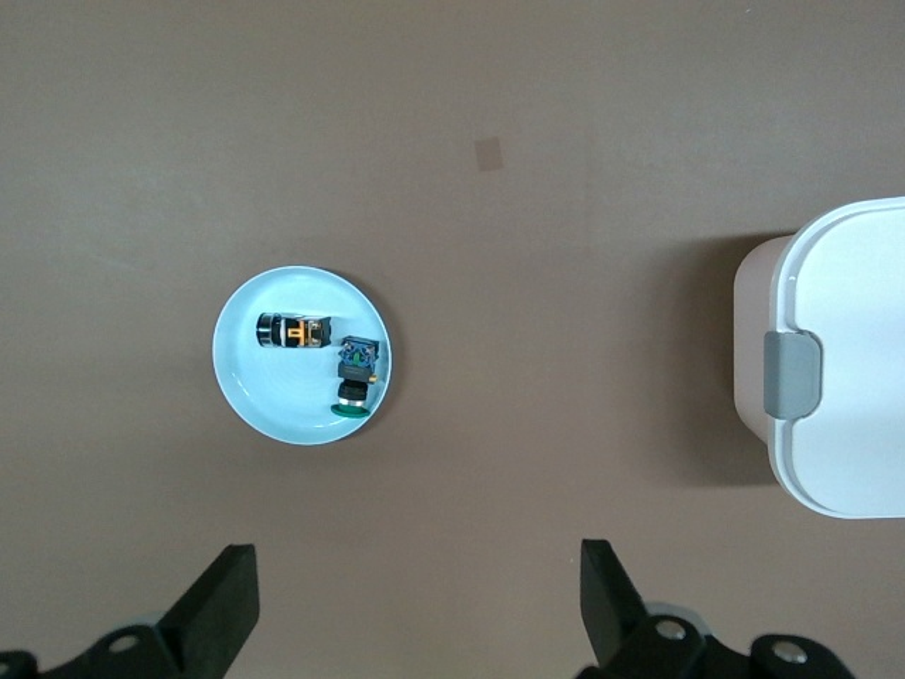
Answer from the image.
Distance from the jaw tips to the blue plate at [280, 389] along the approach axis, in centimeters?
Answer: Approx. 41.3 centimeters
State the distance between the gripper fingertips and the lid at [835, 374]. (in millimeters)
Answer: Approx. 365 millimeters
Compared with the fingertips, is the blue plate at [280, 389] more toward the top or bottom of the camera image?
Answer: Top
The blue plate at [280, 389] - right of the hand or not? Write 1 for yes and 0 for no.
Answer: 0
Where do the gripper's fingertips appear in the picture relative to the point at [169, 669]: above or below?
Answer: Above
